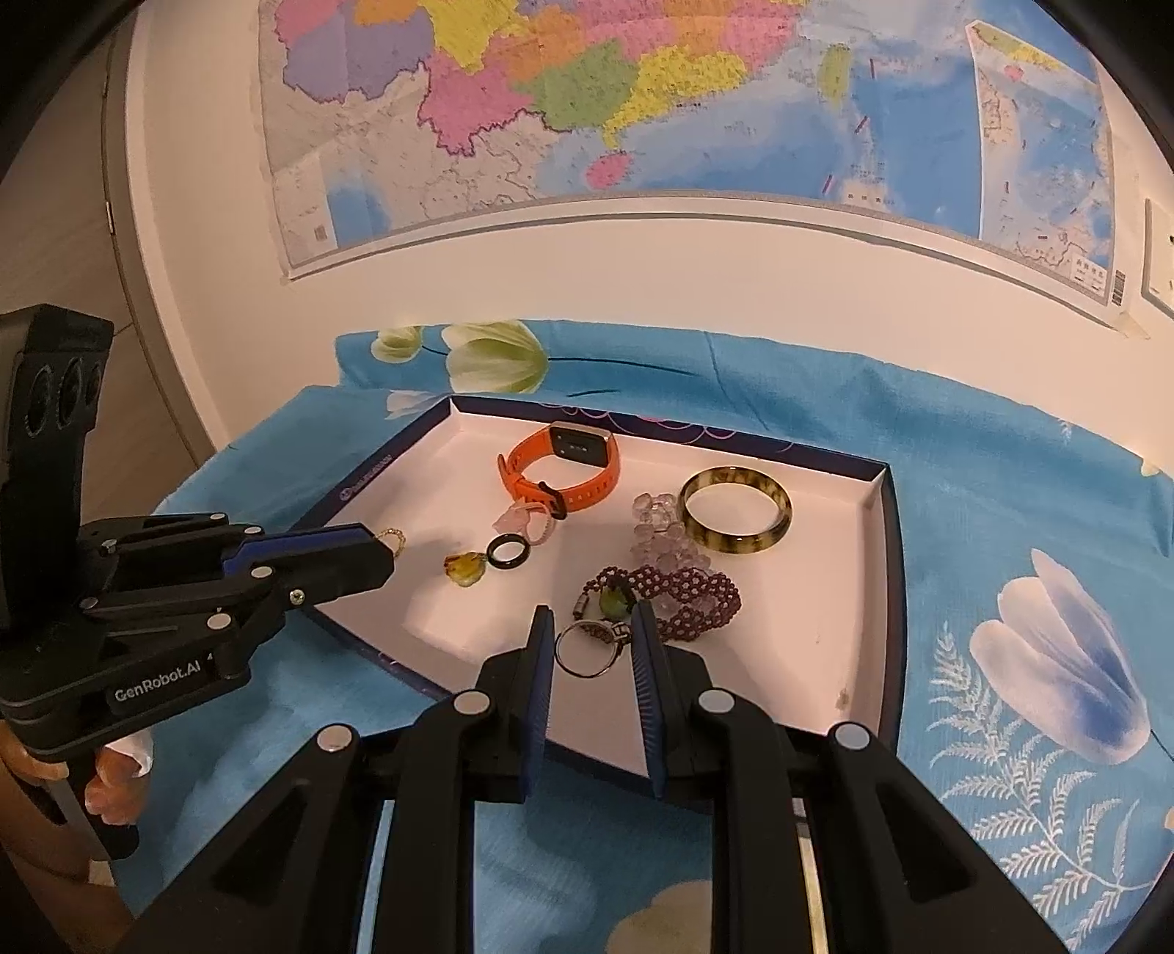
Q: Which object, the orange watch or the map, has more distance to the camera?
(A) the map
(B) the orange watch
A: A
